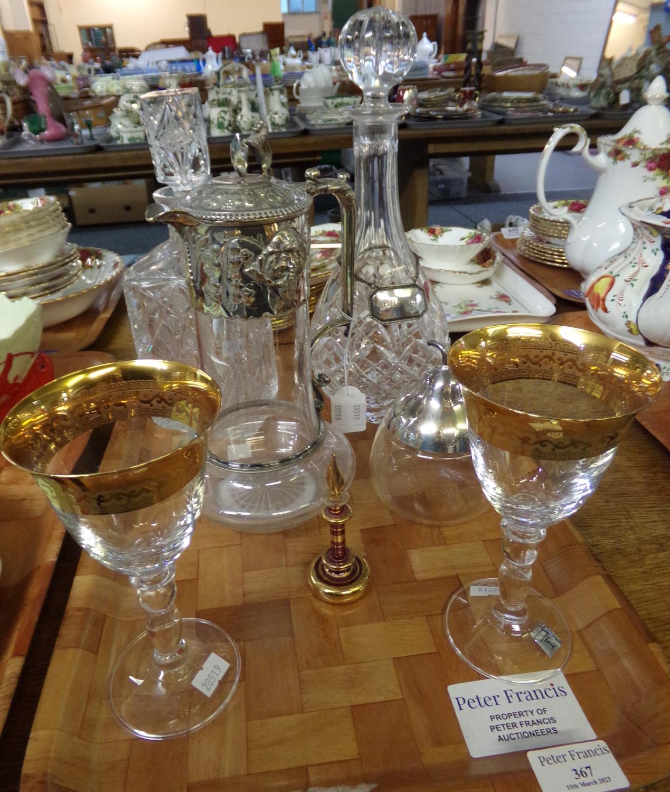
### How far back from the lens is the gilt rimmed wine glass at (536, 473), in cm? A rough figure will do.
Close to 42cm.

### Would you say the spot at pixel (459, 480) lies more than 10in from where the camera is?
Yes.

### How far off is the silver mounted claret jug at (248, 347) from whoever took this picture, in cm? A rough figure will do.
58cm from the camera.

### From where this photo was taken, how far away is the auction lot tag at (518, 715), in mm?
Roughly 433mm from the viewpoint.

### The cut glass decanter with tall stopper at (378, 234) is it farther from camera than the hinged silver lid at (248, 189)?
Yes.

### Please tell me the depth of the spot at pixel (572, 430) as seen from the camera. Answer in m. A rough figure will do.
I'd say 0.39m.

